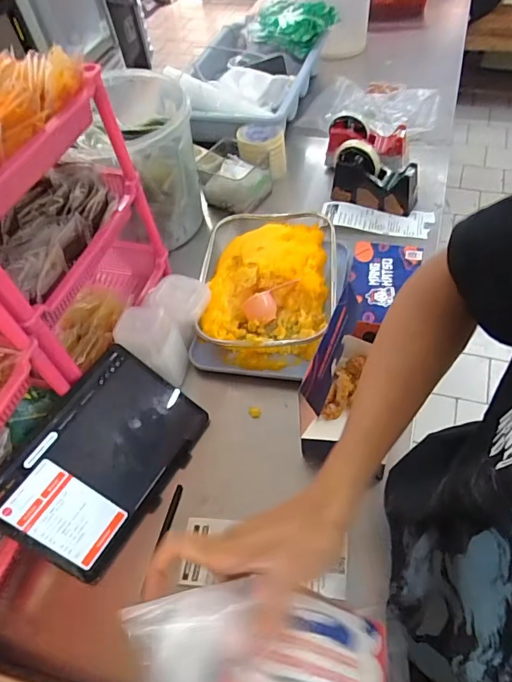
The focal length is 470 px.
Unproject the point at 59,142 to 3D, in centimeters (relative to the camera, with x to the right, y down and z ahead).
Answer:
(-22.4, -22.7, 58.0)

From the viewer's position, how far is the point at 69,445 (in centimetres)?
58.8

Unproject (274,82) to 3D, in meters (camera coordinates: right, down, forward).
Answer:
(0.044, -0.560, 1.061)

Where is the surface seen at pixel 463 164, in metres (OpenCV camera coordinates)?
(1.084, -0.915, 2.423)

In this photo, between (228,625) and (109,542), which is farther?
(109,542)

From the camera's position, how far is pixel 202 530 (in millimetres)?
578

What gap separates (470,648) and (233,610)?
0.178 metres

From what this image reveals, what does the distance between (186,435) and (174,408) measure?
4.2cm

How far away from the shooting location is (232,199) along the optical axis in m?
0.948

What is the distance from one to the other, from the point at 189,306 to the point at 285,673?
0.539m

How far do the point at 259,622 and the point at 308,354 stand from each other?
47.0 cm

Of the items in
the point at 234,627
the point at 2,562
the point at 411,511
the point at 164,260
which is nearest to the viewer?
the point at 234,627

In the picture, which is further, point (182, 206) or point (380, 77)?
point (380, 77)

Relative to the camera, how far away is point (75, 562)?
54.9cm

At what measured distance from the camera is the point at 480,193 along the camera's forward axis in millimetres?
2192

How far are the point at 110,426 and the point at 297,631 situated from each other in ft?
1.353

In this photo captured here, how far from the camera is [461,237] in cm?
37.9

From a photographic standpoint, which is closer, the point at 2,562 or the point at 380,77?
the point at 2,562

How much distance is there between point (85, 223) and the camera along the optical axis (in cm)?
62.4

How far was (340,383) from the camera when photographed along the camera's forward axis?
2.176ft

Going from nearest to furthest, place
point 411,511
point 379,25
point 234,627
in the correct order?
point 234,627
point 411,511
point 379,25

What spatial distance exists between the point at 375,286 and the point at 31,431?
1.702 feet

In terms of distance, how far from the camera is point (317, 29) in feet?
3.944
